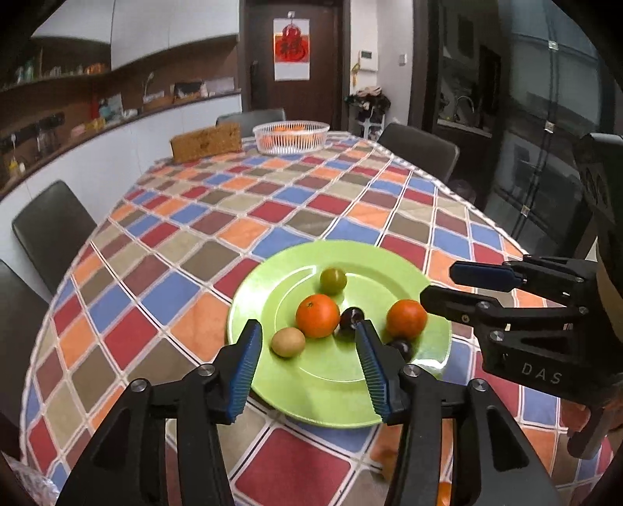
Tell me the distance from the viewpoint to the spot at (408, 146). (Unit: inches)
26.1 inches
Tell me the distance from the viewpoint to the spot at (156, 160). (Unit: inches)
58.1 inches
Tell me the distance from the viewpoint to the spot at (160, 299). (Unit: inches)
10.1 inches
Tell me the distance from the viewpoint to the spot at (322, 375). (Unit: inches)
7.5 inches
